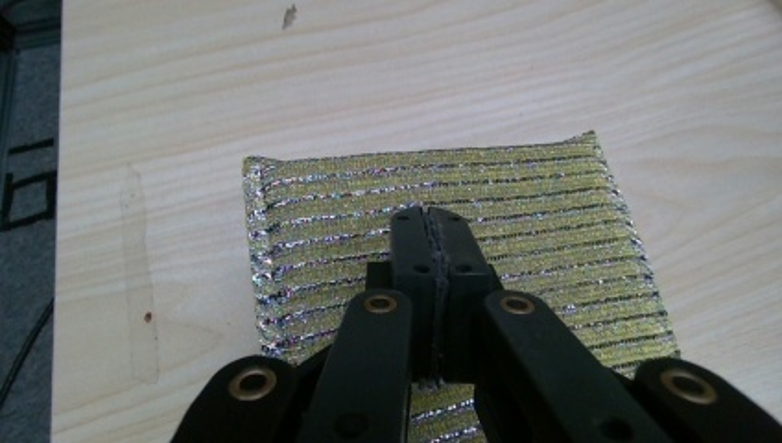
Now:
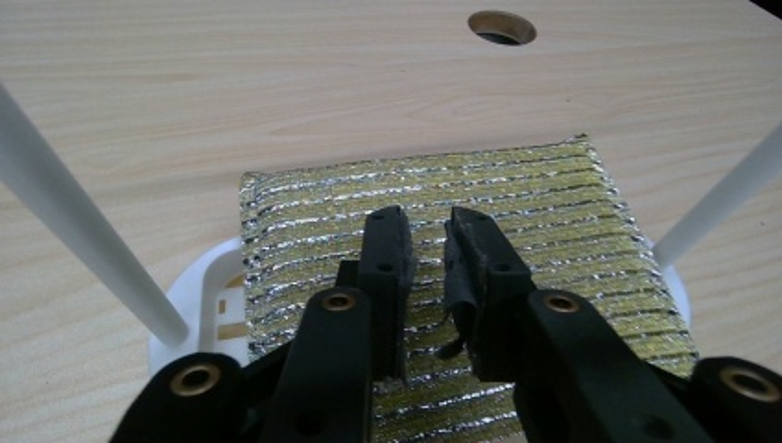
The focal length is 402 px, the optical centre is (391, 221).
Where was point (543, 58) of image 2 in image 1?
out of view
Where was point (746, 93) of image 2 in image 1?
out of view
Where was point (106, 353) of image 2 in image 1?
out of view
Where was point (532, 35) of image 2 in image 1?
out of view
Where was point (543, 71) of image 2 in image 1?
out of view
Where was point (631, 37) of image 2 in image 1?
out of view
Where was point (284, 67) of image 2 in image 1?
out of view
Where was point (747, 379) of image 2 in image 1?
on the gripper
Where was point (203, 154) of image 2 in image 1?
out of view
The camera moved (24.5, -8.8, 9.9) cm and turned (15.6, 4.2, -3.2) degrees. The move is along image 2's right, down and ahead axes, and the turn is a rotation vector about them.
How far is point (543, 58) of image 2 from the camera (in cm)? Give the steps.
Match in image 1: out of view, so can't triangulate
Depth by eye ≈ 26.9 cm
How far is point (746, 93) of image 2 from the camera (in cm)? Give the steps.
Match in image 1: out of view, so can't triangulate
Depth by eye ≈ 26.3 cm
